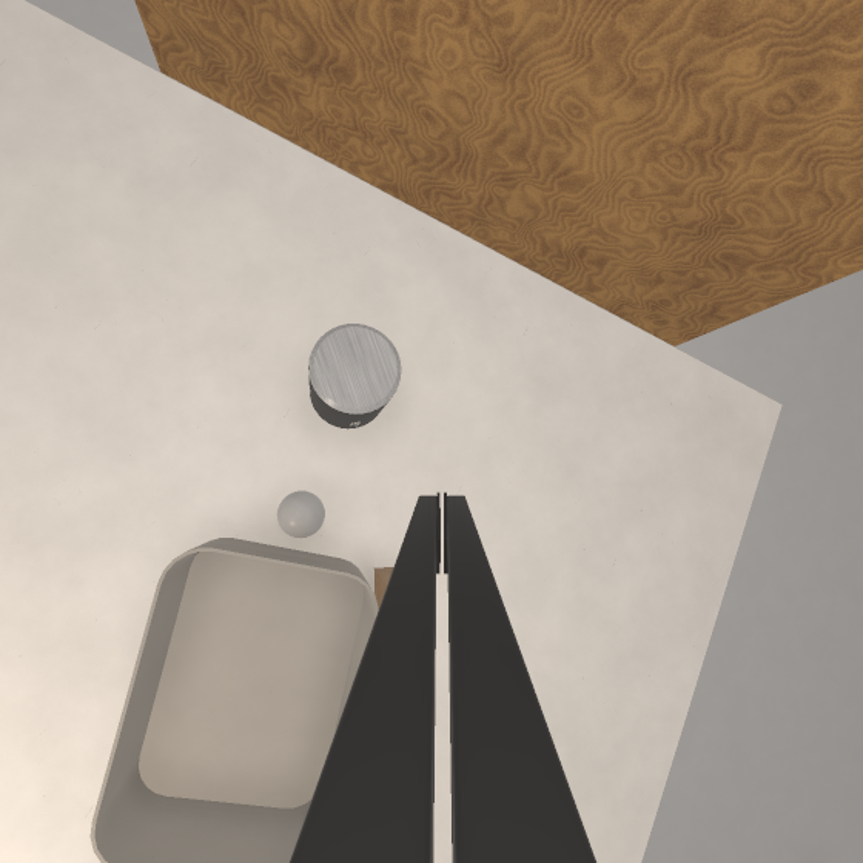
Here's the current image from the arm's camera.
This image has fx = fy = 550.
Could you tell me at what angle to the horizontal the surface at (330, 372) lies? 0 degrees
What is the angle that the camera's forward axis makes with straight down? 14 degrees
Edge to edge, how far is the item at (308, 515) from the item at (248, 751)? 13 mm
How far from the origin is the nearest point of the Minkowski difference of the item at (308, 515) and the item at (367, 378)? 67 mm
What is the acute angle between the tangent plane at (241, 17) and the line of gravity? 0 degrees
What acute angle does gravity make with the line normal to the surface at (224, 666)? 0 degrees
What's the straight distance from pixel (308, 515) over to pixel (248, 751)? 217 mm
